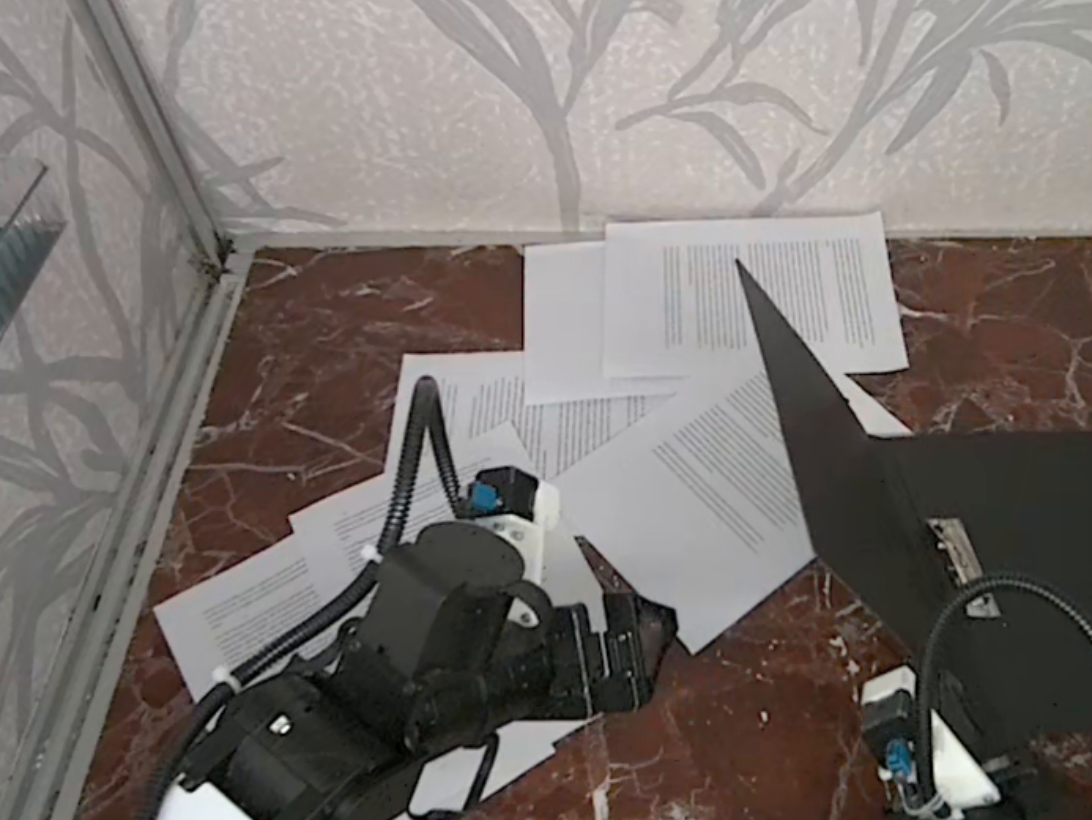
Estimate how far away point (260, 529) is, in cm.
101.7
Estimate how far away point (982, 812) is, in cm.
67.2
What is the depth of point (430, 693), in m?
0.59
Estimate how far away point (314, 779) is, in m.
0.51
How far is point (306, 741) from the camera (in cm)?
52.7
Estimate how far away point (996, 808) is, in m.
0.67
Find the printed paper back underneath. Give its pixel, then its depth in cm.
(564, 289), 118.9 cm
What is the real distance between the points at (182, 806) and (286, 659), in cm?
9.1
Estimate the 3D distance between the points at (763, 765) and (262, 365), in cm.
61.8
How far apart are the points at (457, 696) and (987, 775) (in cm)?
30.6
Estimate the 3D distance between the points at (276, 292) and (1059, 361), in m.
0.80
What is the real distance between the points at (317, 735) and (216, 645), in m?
0.48
